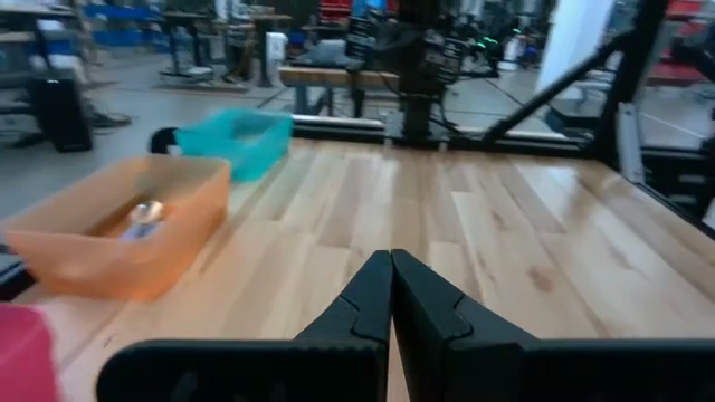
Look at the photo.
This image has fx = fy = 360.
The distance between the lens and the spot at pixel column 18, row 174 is 8.3 feet.
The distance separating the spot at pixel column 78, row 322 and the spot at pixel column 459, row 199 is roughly 1.5 feet.
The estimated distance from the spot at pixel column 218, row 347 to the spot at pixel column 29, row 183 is 10.6 feet.
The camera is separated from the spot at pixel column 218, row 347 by 0.1 feet.
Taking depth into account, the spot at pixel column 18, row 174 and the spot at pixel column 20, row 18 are 5.5 feet apart.
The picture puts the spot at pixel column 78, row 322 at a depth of 0.9 feet.
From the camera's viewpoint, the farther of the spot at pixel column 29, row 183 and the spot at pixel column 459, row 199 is the spot at pixel column 29, row 183.
